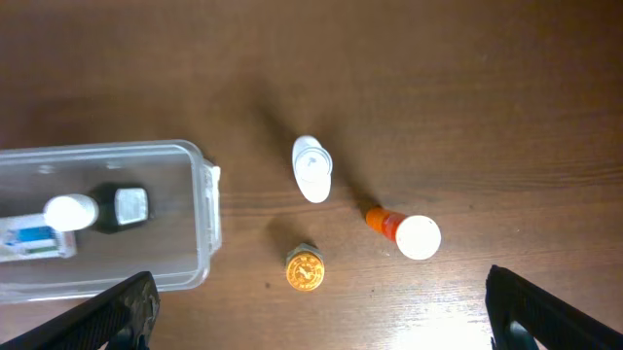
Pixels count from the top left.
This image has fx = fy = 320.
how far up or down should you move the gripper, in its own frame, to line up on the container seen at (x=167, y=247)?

down 16.4 centimetres

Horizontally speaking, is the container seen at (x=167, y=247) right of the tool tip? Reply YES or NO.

NO

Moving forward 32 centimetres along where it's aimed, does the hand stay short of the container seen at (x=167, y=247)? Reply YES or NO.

NO

